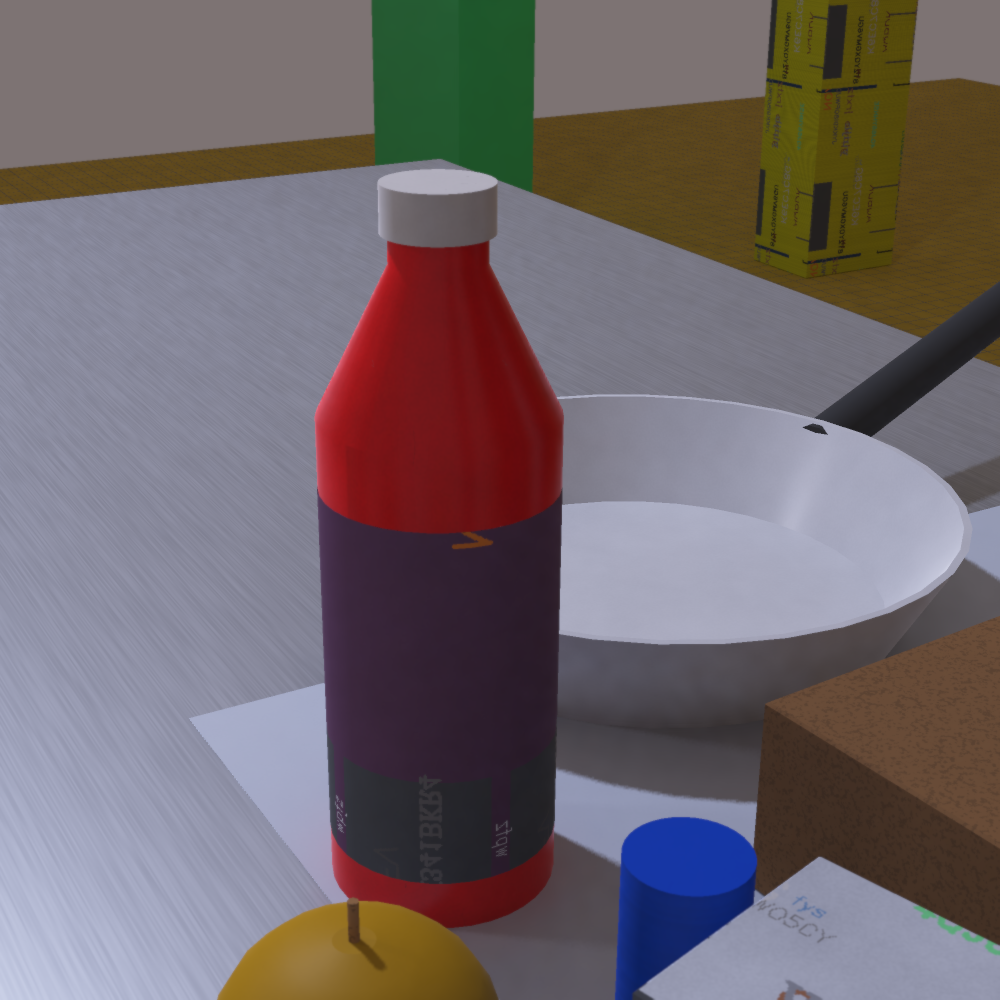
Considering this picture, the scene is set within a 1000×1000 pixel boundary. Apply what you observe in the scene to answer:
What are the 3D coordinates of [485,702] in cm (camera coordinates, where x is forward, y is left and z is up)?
(43.2, 0.4, -5.3)

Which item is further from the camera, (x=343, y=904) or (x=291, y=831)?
(x=291, y=831)

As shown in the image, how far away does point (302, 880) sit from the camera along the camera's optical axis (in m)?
0.478

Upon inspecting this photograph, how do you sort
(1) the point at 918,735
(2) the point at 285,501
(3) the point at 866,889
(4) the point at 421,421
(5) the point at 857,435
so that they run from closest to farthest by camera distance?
(3) the point at 866,889 → (4) the point at 421,421 → (1) the point at 918,735 → (5) the point at 857,435 → (2) the point at 285,501

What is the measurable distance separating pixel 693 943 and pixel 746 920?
29 mm

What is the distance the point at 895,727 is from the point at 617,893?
0.095m

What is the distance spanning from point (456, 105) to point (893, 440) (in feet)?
9.711

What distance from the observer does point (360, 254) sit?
1.145 meters

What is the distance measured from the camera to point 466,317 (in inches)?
16.00

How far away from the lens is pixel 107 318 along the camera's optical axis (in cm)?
99.9

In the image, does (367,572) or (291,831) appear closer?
(367,572)

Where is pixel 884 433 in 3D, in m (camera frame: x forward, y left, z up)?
(0.824, -0.193, 0.033)

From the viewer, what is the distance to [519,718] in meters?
0.441

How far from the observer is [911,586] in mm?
621

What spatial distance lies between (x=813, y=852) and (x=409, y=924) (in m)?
0.136

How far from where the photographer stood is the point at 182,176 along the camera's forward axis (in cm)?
467.2

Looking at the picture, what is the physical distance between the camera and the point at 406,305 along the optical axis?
0.407m
